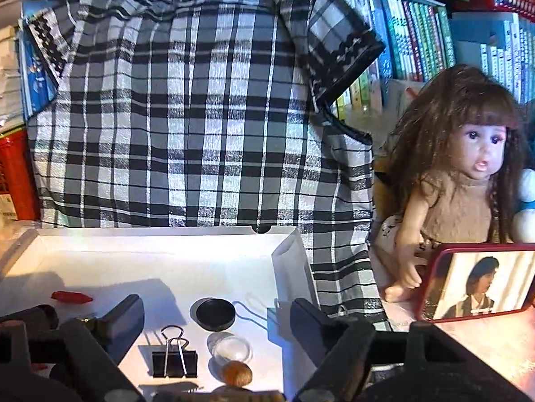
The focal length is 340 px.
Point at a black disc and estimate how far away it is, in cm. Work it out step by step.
Pixel: (213, 313)
Edge pixels: (195, 315), (236, 315)
Apparent size = 236 - 195 = 41 px
True size ≈ 3.5 cm
Distance = focal length · true size / apparent size = 340 · 3.5 / 41 = 29.0 cm
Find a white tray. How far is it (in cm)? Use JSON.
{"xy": [153, 245], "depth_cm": 35.4}
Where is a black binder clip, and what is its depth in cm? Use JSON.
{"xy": [175, 360], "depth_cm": 23.7}
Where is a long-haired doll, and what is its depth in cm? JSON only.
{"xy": [461, 169], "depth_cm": 26.1}
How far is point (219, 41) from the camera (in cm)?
32.1
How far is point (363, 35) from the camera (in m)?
0.235
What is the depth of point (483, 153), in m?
0.240
